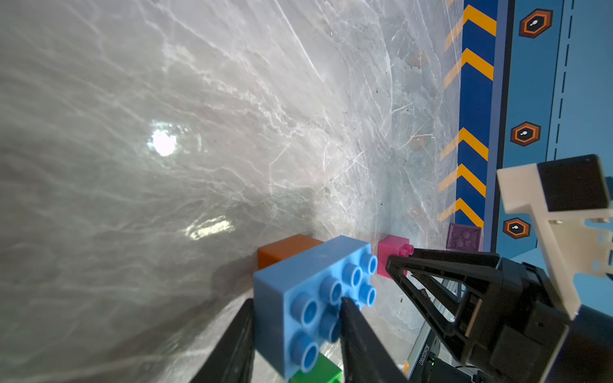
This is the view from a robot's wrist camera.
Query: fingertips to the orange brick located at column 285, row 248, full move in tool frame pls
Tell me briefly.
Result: 0.8 cm left, 1.1 cm up and 2.5 cm forward in the hand's frame.
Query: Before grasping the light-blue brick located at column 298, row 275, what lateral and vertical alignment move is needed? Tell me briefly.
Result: Just 0.0 cm left and 2.2 cm up.
